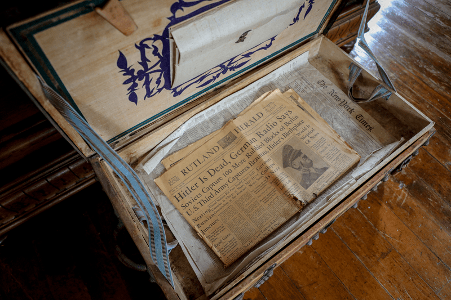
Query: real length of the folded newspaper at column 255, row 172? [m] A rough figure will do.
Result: It's 0.39 m long.
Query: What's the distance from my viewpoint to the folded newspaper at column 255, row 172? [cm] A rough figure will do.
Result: The depth is 66 cm.
